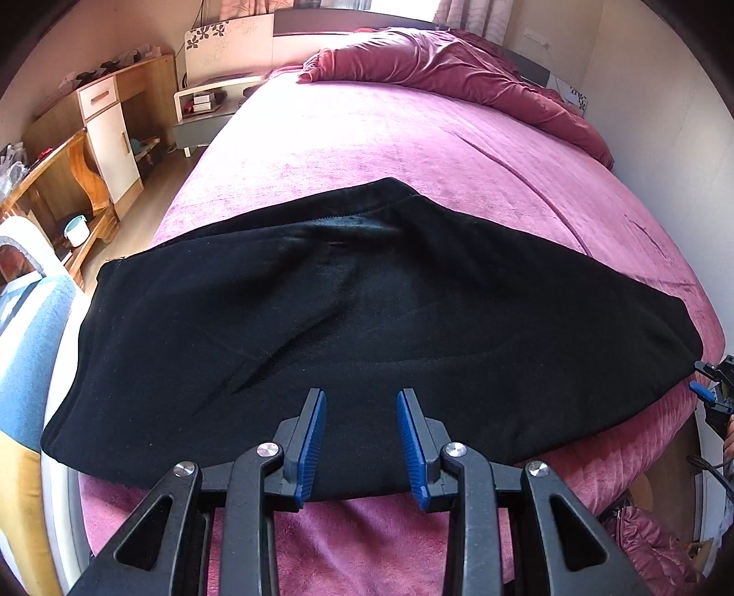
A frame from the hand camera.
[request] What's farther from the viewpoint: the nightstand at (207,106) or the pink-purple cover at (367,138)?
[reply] the nightstand
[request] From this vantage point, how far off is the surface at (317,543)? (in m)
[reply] 0.122 metres
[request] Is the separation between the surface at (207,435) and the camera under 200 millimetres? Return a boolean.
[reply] true
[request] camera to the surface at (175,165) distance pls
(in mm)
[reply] 1191 millimetres
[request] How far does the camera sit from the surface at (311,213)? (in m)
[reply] 0.224 metres
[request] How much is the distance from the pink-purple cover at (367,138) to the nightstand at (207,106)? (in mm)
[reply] 1395 millimetres
